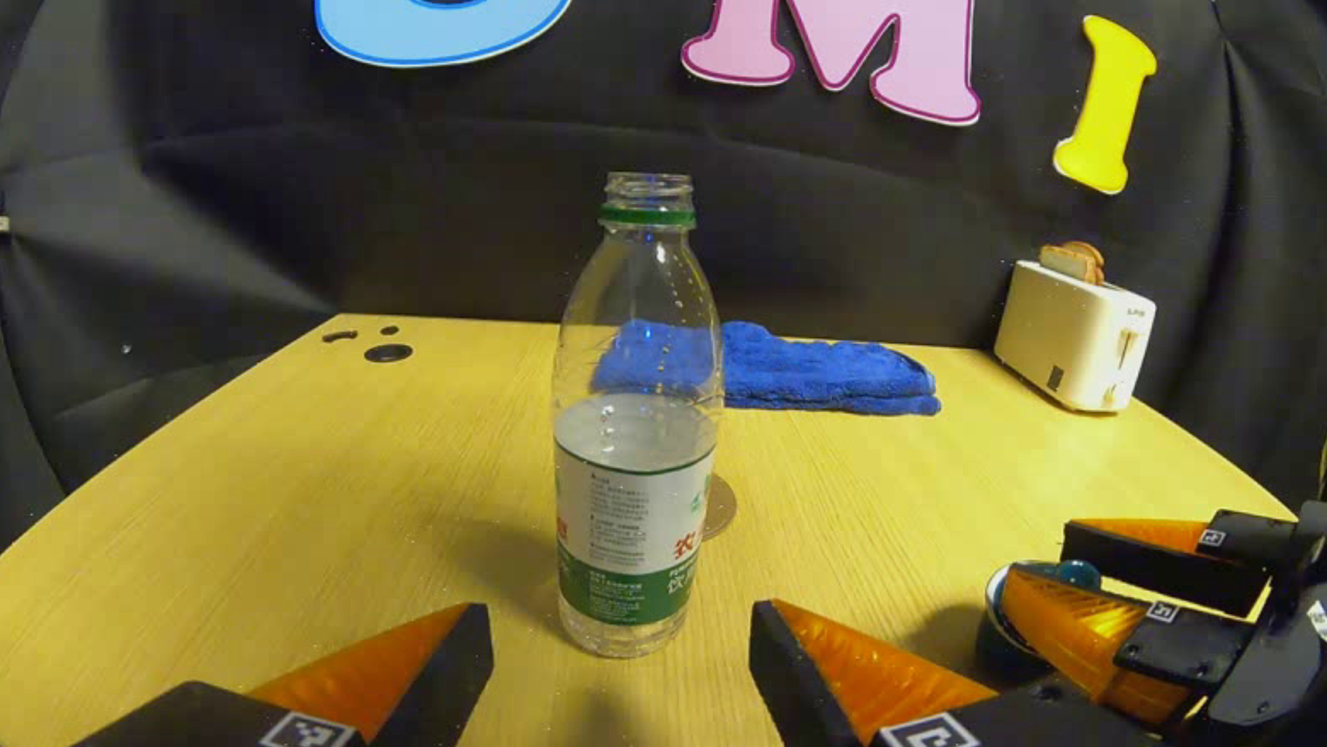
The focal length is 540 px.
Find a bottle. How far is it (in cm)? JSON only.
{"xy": [643, 330], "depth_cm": 16.8}
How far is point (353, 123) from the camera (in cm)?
48.4
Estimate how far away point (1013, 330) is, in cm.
60.8
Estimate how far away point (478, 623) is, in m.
0.149
